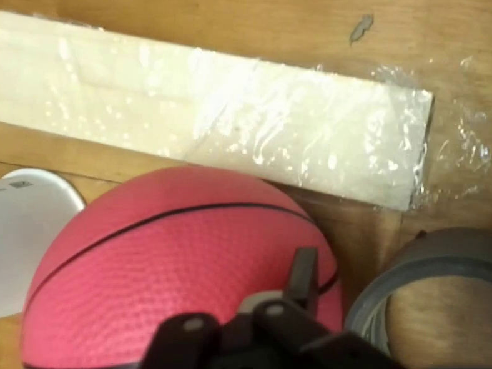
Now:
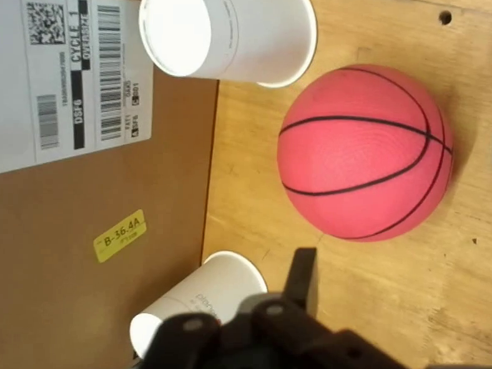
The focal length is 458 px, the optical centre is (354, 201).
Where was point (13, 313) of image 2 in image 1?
out of view
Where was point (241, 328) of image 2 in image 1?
on the gripper
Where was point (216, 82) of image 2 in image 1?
out of view
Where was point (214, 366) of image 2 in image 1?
on the gripper
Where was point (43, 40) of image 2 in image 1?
out of view
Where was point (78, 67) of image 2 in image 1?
out of view
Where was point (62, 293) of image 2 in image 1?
out of view
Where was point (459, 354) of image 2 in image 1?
out of view
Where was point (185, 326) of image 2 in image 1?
on the gripper
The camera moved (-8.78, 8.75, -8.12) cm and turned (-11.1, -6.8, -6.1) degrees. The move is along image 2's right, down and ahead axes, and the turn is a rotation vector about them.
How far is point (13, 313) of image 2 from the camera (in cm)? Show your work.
In image 1: out of view, so can't triangulate
Depth ≈ 30.6 cm
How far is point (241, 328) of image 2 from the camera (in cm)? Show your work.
In image 1: it moves with the camera, so can't triangulate
Depth ≈ 11.5 cm
